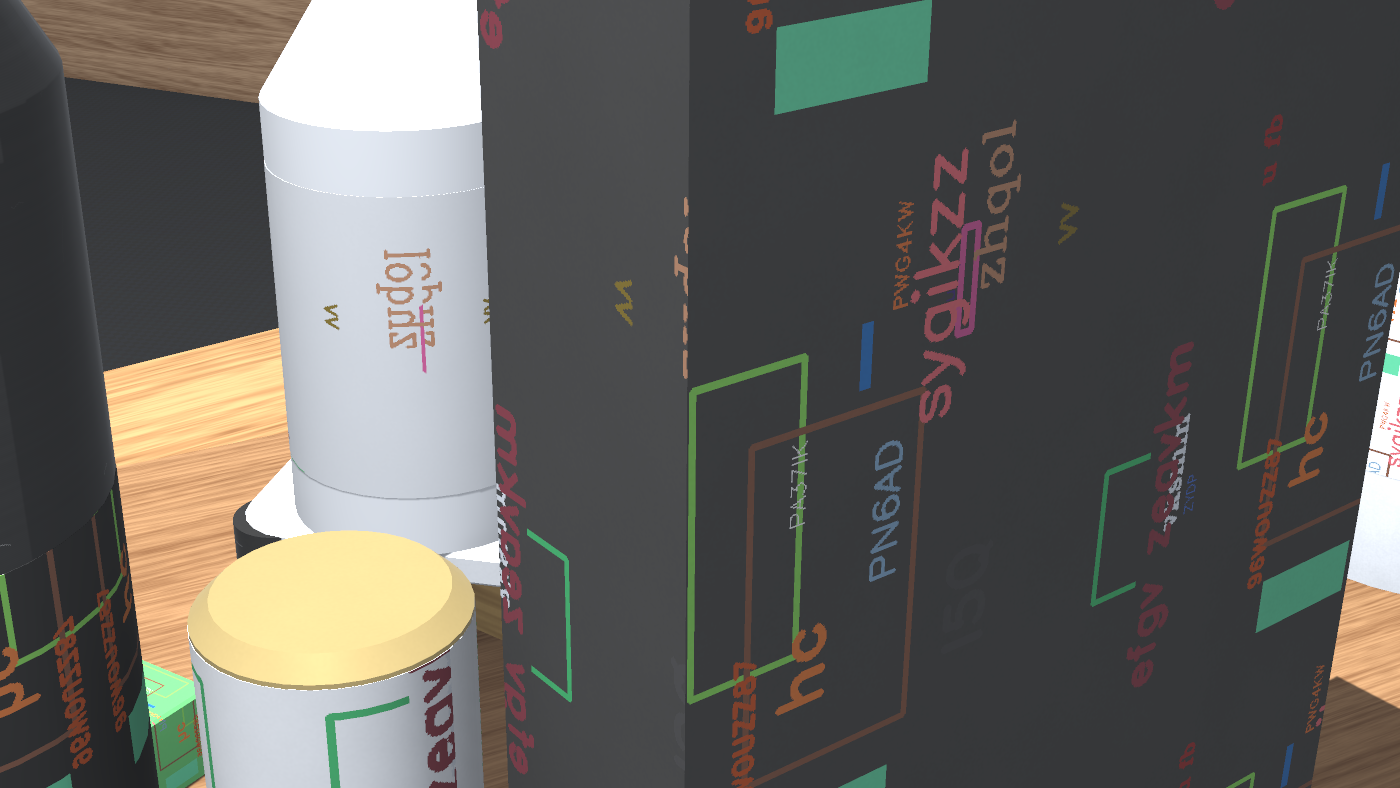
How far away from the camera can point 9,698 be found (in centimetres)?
33.0

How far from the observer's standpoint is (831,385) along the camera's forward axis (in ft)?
0.990

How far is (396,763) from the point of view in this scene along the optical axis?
346 millimetres

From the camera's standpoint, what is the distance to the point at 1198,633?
0.396m

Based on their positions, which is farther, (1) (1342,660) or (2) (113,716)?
(1) (1342,660)

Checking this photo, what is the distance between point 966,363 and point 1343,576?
0.497 feet

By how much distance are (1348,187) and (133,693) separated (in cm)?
25.4

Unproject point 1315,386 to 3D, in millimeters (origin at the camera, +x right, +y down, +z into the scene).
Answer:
(126, -2, 391)

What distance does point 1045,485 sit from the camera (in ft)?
1.134

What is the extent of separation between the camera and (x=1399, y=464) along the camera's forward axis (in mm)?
606

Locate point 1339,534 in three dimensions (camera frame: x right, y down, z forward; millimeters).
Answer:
(140, 31, 418)

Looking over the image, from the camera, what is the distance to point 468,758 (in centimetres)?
36.2

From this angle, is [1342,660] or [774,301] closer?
[774,301]

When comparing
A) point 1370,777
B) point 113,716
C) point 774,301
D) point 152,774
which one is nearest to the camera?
point 774,301

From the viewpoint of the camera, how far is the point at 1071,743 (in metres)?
0.380

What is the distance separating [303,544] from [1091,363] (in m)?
0.154

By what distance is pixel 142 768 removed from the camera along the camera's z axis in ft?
1.218

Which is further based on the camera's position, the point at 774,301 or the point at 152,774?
the point at 152,774

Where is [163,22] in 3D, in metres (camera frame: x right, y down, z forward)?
(-1.038, -0.719, 3.701)

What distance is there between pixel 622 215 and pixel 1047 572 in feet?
0.392

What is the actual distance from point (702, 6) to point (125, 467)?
49.0 cm

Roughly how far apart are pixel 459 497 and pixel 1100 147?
18.2cm

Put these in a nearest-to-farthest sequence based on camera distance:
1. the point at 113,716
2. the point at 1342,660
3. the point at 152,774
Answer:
the point at 113,716 → the point at 152,774 → the point at 1342,660
